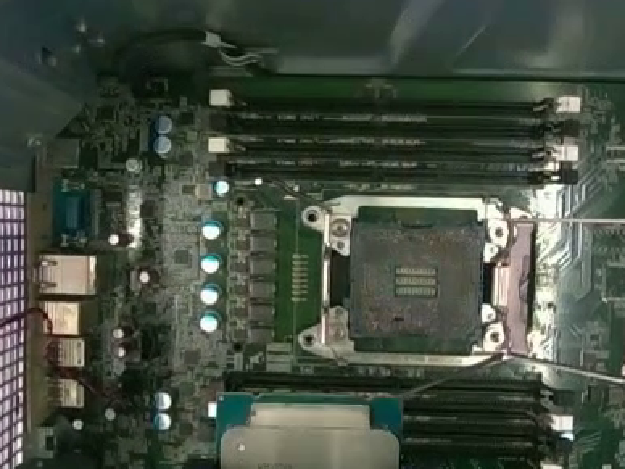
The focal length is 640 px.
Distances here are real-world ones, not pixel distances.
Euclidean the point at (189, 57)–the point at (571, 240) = 18.6 cm
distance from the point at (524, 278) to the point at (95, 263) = 18.5 cm
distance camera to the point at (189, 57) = 26.4 cm
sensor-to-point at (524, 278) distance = 28.6 cm
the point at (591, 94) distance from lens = 29.3 cm
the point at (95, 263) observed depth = 26.3 cm
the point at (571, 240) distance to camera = 29.4 cm
